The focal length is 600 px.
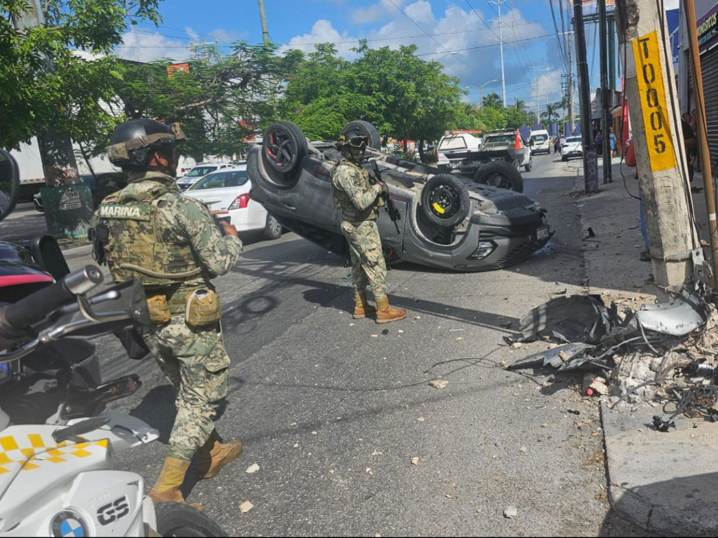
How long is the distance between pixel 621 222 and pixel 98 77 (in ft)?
37.7

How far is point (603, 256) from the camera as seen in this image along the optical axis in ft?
26.8

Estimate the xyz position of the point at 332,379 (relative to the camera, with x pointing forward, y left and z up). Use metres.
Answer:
(4.83, 0.21, -0.88)

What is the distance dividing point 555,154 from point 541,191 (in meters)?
35.1

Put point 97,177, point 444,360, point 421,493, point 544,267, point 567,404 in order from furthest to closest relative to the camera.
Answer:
point 97,177, point 544,267, point 444,360, point 567,404, point 421,493

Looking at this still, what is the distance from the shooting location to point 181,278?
3052 mm

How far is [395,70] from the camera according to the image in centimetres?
2620

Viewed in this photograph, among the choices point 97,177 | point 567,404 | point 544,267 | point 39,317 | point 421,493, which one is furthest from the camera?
point 97,177

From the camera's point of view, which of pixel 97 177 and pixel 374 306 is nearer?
pixel 374 306

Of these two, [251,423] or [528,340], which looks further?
[528,340]

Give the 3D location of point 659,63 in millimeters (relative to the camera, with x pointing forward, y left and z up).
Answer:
(4128, -2079, 1422)

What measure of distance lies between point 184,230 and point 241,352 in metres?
2.87

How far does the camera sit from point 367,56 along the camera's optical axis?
2593cm

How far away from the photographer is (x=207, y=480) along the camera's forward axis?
3505 mm

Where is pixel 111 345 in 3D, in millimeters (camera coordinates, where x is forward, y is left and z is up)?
(6234, 2557, -789)

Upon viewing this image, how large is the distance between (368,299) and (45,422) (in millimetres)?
4671

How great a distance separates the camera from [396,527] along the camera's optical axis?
2871 mm

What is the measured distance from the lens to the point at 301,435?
155 inches

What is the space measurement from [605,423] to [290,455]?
1944mm

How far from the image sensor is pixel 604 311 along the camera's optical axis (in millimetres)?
4809

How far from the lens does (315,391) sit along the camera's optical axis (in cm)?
461

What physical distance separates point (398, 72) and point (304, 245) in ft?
57.6

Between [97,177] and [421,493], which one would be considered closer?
[421,493]
